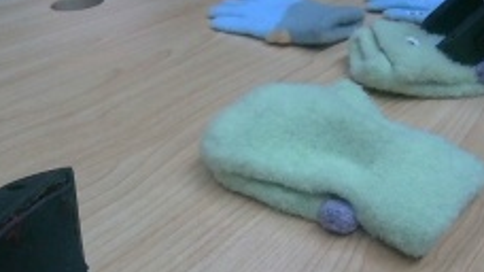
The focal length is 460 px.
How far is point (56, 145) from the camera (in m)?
0.239
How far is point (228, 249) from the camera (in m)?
0.177
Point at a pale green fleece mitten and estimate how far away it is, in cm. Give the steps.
Pixel: (302, 145)
Endpoints: (226, 109), (464, 206)
Span in the image = √((464 − 226)² + (206 − 109)²) = 257 px
Actual span ≈ 10.7 cm
Depth = focal length × actual span ÷ span in the image = 460 × 10.7 ÷ 257 = 19.2 cm
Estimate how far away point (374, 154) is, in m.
0.186
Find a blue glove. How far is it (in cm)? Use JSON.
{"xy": [279, 18], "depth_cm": 35.4}
